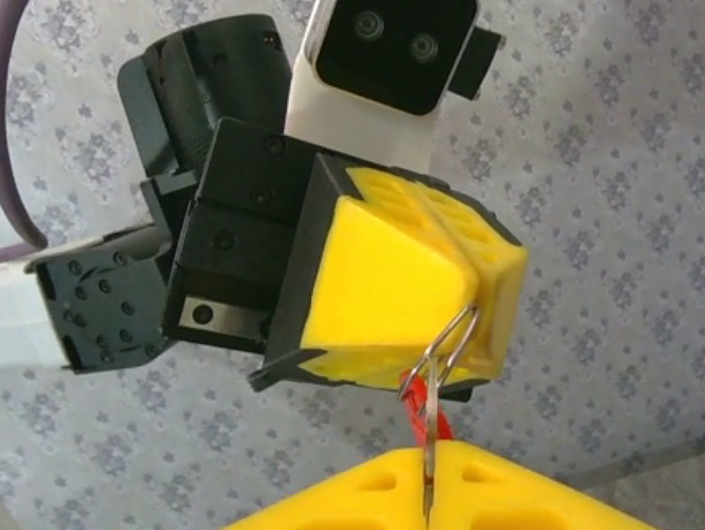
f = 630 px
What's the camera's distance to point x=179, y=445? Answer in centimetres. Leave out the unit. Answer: 74.7
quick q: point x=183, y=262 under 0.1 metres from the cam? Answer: No
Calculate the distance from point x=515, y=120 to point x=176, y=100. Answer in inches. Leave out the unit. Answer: 21.2
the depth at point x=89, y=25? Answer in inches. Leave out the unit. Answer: 25.1
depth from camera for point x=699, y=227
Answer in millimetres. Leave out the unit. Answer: 779
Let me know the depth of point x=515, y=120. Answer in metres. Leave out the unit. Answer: 0.716
